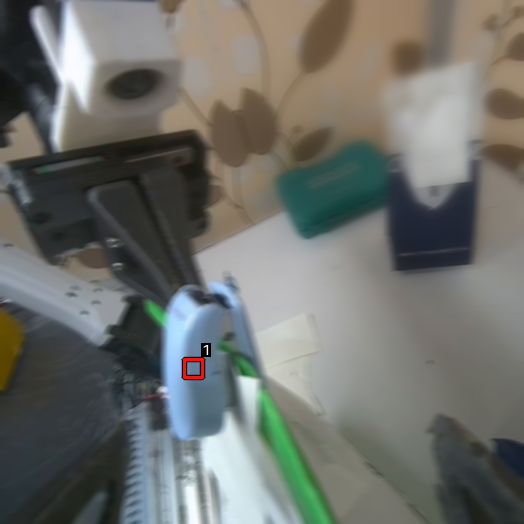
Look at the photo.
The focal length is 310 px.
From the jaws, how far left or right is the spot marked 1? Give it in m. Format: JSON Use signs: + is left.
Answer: {"left_m": 0.034}
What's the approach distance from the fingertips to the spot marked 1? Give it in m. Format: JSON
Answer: {"estimate_m": 0.028}
